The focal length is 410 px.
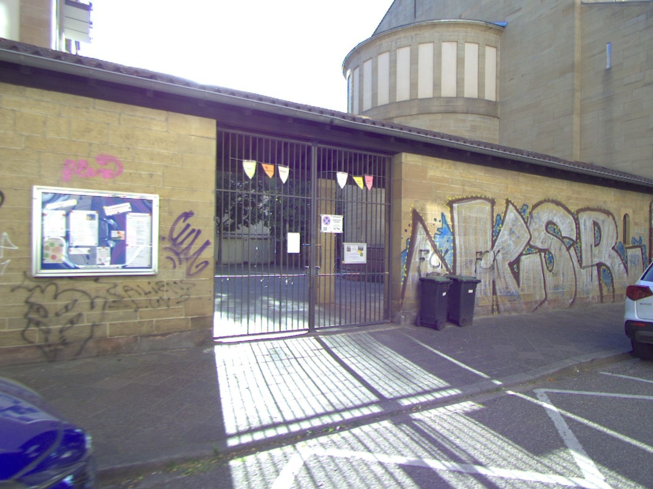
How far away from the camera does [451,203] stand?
27.5 ft

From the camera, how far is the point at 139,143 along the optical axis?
5.40 meters

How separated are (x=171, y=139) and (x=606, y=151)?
1443 centimetres

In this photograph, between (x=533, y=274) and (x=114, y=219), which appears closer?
(x=114, y=219)

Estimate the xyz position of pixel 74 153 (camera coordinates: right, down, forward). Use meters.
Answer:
(-3.08, -1.07, 5.02)

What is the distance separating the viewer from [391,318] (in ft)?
25.5

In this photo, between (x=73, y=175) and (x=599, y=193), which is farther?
(x=599, y=193)

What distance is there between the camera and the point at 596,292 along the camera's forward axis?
1120 cm

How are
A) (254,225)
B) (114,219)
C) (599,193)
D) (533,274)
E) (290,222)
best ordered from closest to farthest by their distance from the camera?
(114,219) → (533,274) → (599,193) → (290,222) → (254,225)

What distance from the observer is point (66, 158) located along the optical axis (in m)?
4.99

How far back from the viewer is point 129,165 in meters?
5.32

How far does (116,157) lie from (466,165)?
657 centimetres

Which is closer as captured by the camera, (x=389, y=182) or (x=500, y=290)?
(x=389, y=182)

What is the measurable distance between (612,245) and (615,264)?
56 centimetres

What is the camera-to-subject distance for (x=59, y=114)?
4.95 m

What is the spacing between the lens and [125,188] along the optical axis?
17.1 feet

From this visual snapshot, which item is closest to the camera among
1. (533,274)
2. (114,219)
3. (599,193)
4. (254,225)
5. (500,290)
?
(114,219)

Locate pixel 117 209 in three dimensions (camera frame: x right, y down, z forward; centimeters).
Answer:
(-268, -43, 527)

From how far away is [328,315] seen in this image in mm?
8247

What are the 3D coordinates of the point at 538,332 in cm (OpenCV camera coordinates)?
(365, 146, 699)

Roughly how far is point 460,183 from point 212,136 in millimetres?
5129

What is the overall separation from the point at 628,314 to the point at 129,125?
7.26 metres

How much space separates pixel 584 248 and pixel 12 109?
40.4 ft
